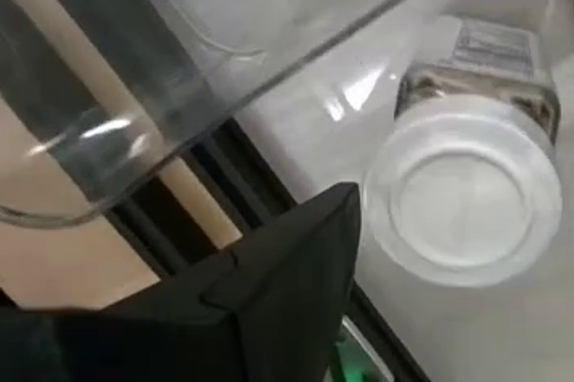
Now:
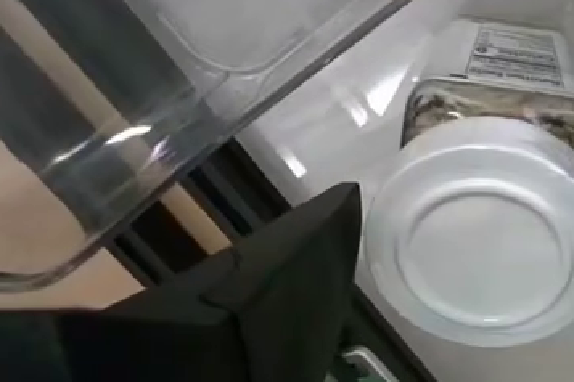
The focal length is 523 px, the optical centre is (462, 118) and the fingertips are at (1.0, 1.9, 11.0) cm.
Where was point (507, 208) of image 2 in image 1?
[482, 165]
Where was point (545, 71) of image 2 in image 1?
[518, 62]
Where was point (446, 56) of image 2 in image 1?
[433, 46]
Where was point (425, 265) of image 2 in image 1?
[414, 214]
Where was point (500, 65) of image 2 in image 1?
[480, 55]
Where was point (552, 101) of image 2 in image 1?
[523, 87]
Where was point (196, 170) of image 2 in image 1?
[198, 147]
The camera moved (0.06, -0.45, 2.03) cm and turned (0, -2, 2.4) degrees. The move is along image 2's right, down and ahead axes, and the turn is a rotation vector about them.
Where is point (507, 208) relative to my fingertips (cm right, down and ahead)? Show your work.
Same point in image 1: (482, 165)
Lens distortion: small
Without the rotation = (482, 165) rotated by (0, 2, -2.4) degrees = (502, 164)
Disparity in y = 164 - 208 = -44 px
Pixels from centre = 164 - 118 = 46 px
Depth = (focal length · move down - pixels from centre · move ahead) / disparity = (523 · (-0.45) - 46 · 2.03) / (-44) = (-235.35 - 93.38) / (-44) = -328.73 / (-44) = 7.5 cm
Right of the camera = (x - centre x) · depth / focal length = (507 - 462) · 7.5 / 523 = 0.6 cm
Down from the camera = (y - centre y) · depth / focal length = (208 - 118) · 7.5 / 523 = 1.3 cm
Offset = (right, down, depth) - fingertips = (0.6, 1.3, 7.5) - (1.0, 1.9, 11.0) = (-0.4, -0.6, -3.5) cm
Would closing now pinch that exact spot? maybe
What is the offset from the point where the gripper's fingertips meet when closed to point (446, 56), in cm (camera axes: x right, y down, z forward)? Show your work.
Same point in image 1: (433, 46)
Lens distortion: small
Without the rotation = (433, 46) rotated by (0, 2, -2.4) degrees = (448, 47)
Disparity in y = 47 - 56 = -9 px, too small to triangulate
Depth ≈ 13.1 cm
Right of the camera = (x - centre x) · depth / focal length = (446 - 462) · 13.1 / 523 = -0.4 cm
Down from the camera = (y - centre y) · depth / focal length = (56 - 118) · 13.1 / 523 = -1.6 cm
Offset = (right, down, depth) - fingertips = (-0.4, -1.6, 13.1) - (1.0, 1.9, 11.0) = (-1.4, -3.5, 2.1) cm
Would closing now pinch that exact spot? no
